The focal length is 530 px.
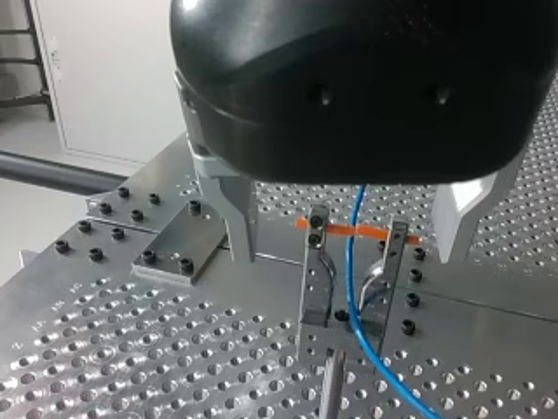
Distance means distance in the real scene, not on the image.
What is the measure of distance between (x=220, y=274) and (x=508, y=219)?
278 millimetres

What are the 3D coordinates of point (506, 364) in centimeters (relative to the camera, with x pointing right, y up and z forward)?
(14.9, -10.1, 33.9)

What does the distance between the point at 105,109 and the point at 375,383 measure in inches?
69.22

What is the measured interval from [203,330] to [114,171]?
5.539 feet

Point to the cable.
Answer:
(351, 297)

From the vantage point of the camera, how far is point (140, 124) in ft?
6.165

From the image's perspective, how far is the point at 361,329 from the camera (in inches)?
7.50

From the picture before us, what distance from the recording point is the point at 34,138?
213.6 centimetres

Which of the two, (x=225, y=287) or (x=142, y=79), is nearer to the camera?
(x=225, y=287)

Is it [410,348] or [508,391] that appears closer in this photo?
[508,391]

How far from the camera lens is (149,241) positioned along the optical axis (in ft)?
1.443

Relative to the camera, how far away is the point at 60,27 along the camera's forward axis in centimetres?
177.0

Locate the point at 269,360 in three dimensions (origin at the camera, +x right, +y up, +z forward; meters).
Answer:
(-0.006, -0.096, 0.336)

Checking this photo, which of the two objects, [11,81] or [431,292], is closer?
[431,292]

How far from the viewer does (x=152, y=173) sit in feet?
1.763

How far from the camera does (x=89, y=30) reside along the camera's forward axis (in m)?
1.743

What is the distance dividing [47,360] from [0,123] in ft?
7.224

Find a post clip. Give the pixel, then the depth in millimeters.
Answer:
[316, 288], 188 millimeters

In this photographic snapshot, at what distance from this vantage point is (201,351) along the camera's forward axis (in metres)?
0.341
